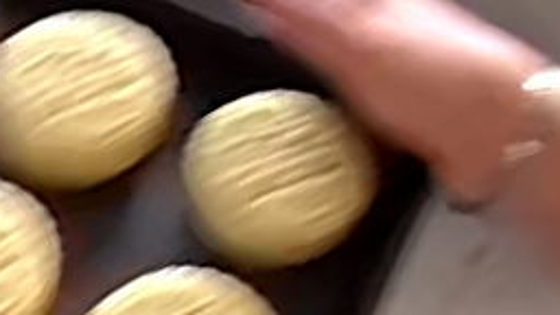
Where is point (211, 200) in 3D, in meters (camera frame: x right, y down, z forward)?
(-0.028, 0.017, 0.490)

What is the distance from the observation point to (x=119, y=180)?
1.638 ft

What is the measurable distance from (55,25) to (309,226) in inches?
5.60

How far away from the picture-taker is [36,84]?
49.6 cm

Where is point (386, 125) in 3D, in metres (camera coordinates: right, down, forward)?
(0.042, -0.012, 0.484)

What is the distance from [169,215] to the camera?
1.641 ft

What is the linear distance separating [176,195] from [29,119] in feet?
0.222

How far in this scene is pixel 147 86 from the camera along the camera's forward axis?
1.645 feet

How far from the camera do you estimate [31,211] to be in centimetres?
45.8

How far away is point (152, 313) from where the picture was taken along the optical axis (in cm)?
43.6

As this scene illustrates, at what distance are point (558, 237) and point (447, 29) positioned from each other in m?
0.091

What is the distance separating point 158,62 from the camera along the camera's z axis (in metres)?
0.511

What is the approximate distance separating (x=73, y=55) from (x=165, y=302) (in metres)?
0.124

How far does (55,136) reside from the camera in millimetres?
487

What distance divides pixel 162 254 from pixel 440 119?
124 millimetres

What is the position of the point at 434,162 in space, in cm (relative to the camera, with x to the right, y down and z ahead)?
(6.0, 0.2, 48.0)

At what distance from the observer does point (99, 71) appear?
19.82 inches
